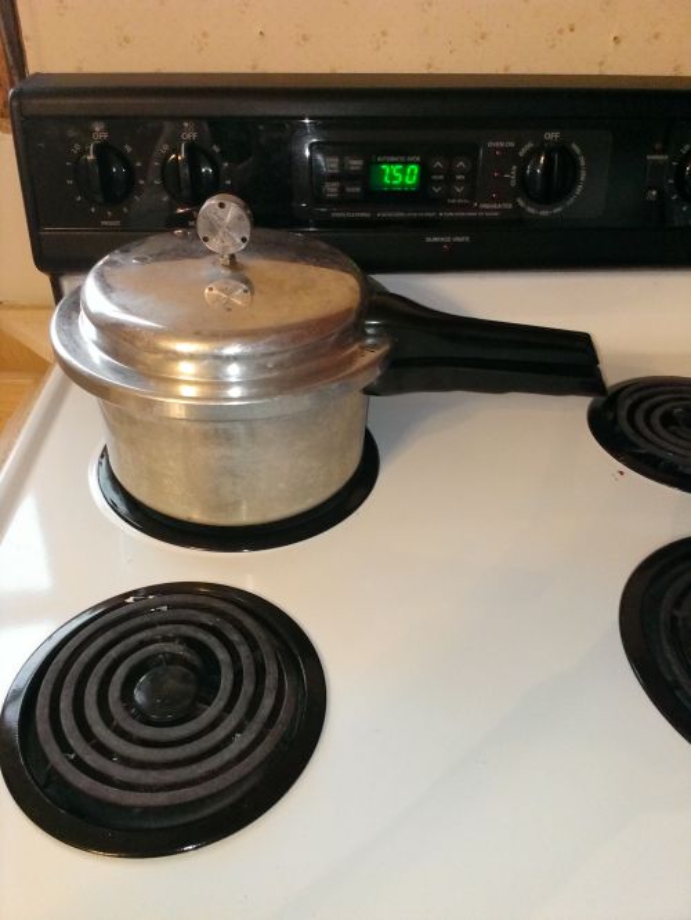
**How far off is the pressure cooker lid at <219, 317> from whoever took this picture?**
794 mm

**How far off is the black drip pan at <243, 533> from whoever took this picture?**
873 mm

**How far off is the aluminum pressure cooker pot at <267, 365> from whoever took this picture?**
788 mm

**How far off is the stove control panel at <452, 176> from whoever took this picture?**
987 mm

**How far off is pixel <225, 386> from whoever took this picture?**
783 mm

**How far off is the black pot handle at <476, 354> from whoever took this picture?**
917 mm

